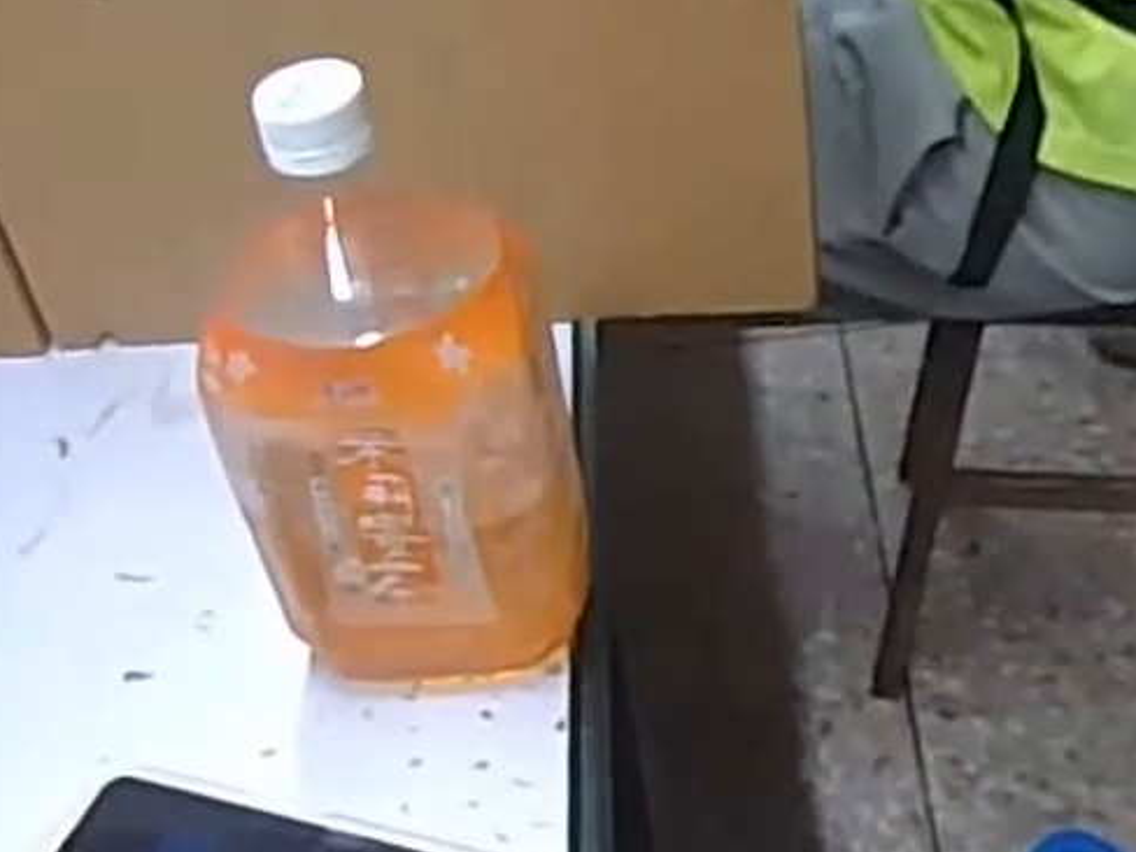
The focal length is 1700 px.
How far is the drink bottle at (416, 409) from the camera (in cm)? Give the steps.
Opposite edges: (307, 58), (444, 684)
Actual span ~ 18.8 cm
Apparent span = sqrt((444 - 307)**2 + (684 - 58)**2) = 641 px
Distance = focal length * actual span / apparent span = 1700 * 18.8 / 641 = 49.9 cm
